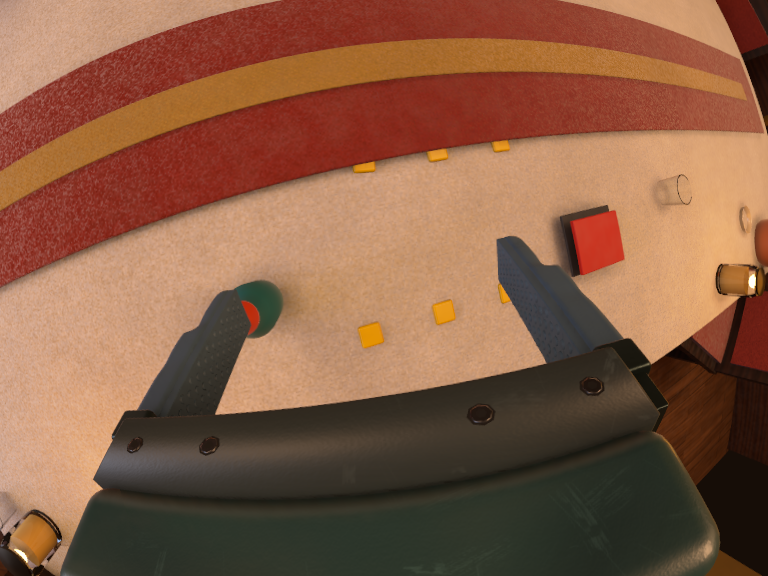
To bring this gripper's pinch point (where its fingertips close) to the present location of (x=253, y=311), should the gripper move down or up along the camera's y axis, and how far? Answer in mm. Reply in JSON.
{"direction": "down", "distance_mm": 26}

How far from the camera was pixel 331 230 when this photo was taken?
571 mm

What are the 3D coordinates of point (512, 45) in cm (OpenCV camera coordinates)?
(26.0, -49.1, 60.5)

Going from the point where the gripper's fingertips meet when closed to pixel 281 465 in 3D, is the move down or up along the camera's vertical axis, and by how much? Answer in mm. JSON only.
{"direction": "down", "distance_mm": 31}

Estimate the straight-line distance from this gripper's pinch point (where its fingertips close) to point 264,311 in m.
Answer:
0.286

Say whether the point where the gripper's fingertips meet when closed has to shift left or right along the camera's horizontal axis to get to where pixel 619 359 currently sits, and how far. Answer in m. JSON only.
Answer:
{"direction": "right", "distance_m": 0.052}

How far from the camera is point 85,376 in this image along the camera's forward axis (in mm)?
490

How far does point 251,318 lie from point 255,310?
1.1cm

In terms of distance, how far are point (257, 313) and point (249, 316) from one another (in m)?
0.012

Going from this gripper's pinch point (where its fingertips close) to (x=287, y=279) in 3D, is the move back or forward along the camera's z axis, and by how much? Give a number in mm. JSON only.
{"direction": "forward", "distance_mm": 409}

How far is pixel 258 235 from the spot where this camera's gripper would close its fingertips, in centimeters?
44.5

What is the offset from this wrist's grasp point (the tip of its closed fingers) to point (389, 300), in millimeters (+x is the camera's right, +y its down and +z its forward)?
(16, 22, 445)

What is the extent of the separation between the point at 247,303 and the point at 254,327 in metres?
0.026

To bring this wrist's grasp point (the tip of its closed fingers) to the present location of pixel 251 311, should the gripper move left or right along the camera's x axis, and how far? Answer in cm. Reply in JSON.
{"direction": "left", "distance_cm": 12.7}

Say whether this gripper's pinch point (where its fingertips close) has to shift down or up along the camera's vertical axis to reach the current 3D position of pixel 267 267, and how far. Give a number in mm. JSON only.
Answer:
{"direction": "up", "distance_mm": 30}

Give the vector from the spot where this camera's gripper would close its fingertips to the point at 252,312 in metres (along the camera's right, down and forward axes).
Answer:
(-0.126, 0.027, 0.206)

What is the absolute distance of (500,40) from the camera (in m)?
0.599

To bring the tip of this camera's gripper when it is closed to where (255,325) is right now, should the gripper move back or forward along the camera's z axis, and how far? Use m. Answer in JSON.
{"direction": "forward", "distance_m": 0.209}

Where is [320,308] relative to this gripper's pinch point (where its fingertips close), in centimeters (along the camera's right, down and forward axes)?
(-9.2, 3.4, 42.2)

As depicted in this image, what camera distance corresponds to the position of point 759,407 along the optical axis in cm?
184.2
